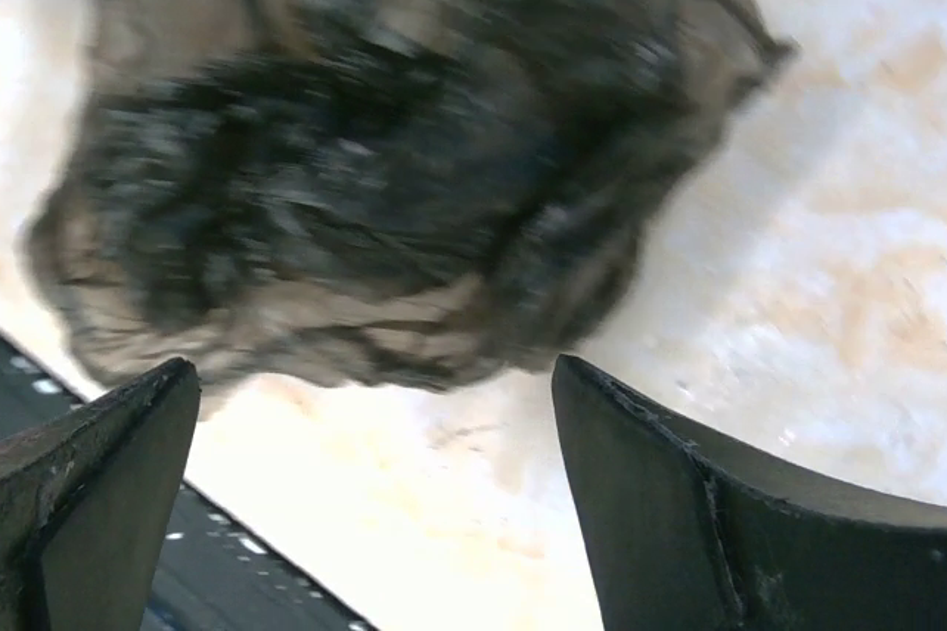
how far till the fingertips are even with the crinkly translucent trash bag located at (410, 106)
55 mm
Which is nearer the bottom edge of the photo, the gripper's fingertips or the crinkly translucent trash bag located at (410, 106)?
The gripper's fingertips
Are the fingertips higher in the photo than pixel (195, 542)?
Yes
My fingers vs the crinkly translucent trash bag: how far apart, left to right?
Right: 9 mm
